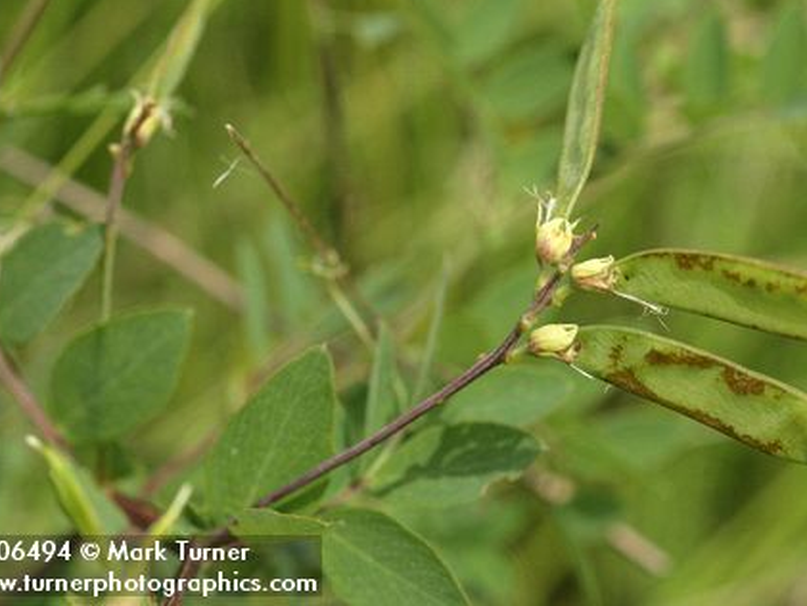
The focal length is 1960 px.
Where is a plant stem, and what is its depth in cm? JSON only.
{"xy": [439, 396], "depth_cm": 22.7}
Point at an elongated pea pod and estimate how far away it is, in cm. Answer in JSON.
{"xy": [723, 396], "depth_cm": 22.4}
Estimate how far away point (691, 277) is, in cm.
22.3
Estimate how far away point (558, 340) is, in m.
0.226
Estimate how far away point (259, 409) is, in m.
0.254
